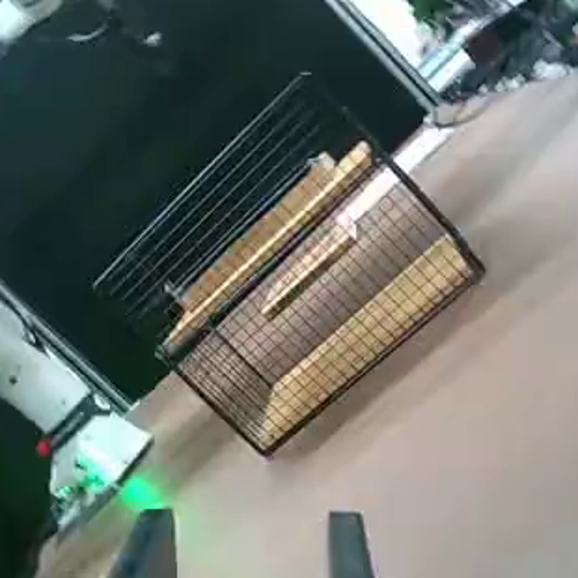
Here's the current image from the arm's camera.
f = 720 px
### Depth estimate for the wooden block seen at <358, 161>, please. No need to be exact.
The wooden block seen at <358, 161> appears at a camera distance of 684mm.

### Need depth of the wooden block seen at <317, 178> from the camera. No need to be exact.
The camera sees the wooden block seen at <317, 178> at a depth of 726mm.

